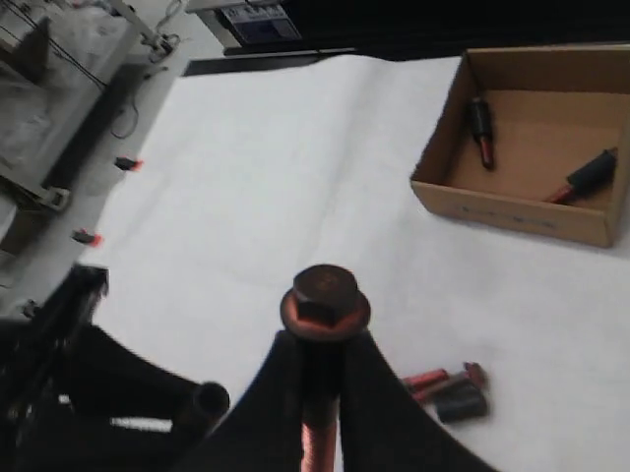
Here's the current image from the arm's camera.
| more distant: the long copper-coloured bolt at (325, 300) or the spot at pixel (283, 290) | spot at pixel (283, 290) |
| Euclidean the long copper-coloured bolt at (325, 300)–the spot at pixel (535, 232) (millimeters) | 329 |
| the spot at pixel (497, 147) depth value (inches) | 17.1 |
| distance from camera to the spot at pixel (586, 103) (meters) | 0.414 |
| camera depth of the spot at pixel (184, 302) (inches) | 21.1 |
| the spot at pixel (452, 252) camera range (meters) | 0.411 |
